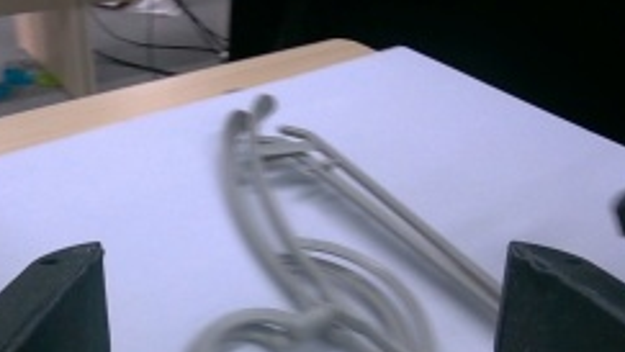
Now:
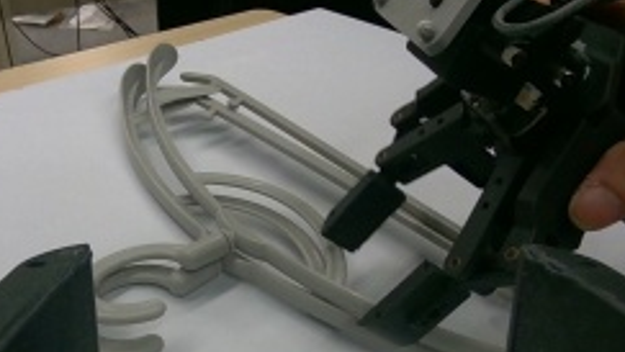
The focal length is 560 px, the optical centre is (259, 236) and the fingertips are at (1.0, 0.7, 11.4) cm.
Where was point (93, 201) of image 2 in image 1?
[203, 253]
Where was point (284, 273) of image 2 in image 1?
[378, 347]
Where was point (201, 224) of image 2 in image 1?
[301, 286]
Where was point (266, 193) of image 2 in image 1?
[360, 264]
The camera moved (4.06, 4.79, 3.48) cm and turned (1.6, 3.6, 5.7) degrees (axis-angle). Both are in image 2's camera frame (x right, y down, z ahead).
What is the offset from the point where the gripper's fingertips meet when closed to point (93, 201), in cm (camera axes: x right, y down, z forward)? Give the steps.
Same point in image 1: (203, 253)
Lens distortion: small
Corrected for the turn = (203, 253) rotated by (-1.6, -3.6, -5.7) degrees = (170, 276)
Shift in x = 170 − 93 = 77 px
Pixels from centre = 170 − 259 = -89 px
Depth = (focal length × move right − pixels from centre × move ahead) ÷ shift = (560 × 4.06 − (-89) × 3.48) ÷ 77 = (2273.6 − (-309.72)) ÷ 77 = 2583.32 ÷ 77 = 33.5 cm
Right of the camera = (x − centre x) × depth ÷ focal length = (93 − 259) × 33.5 ÷ 560 = -9.9 cm
Down from the camera = (y − centre y) × depth ÷ focal length = (201 − 236) × 33.5 ÷ 560 = -2.1 cm
From the fingertips = (right, down, depth) − fingertips = (-9.9, -2.1, 33.5) − (1.0, 0.7, 11.4) = (-10.9, -2.8, 22.1) cm
Between the fingers? no
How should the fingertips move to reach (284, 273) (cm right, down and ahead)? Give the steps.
Same point in image 1: (378, 347)
Lens distortion: small
Corrected for the turn = (378, 347) rotated by (-1.6, -3.6, -5.7) degrees = (353, 351)
Shift in y = 351 − 273 = 78 px
Pixels from centre = 351 − 236 = 115 px
Depth = (focal length × move down − pixels from centre × move ahead) ÷ shift = (560 × 4.79 − 115 × 3.48) ÷ 78 = (2682.4 − 400.2) ÷ 78 = 2282.2 ÷ 78 = 29.3 cm
Right of the camera = (x − centre x) × depth ÷ focal length = (284 − 259) × 29.3 ÷ 560 = 1.3 cm
Down from the camera = (y − centre y) × depth ÷ focal length = (273 − 236) × 29.3 ÷ 560 = 1.9 cm
From the fingertips = (right, down, depth) − fingertips = (1.3, 1.9, 29.3) − (1.0, 0.7, 11.4) = (0.3, 1.2, 17.9) cm
Between the fingers? no
